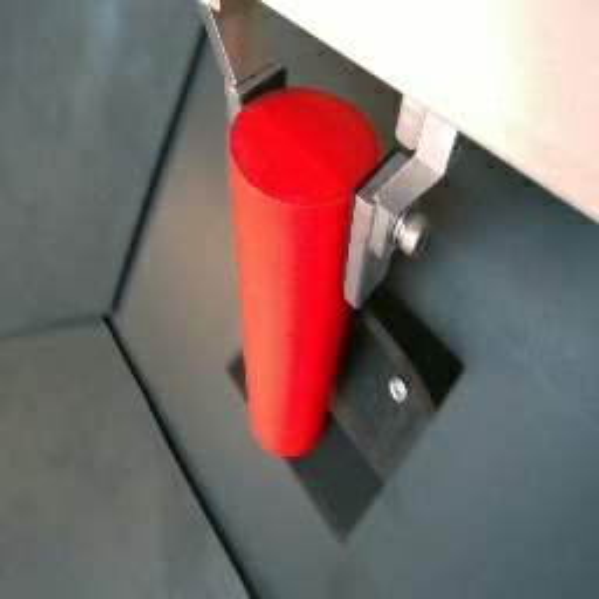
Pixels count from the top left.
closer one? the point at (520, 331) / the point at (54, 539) point at (520, 331)
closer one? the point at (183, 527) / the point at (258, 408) point at (258, 408)
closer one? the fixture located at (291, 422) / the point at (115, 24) fixture located at (291, 422)
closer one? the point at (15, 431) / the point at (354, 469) point at (354, 469)
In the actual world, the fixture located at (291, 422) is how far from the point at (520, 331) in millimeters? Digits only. 131
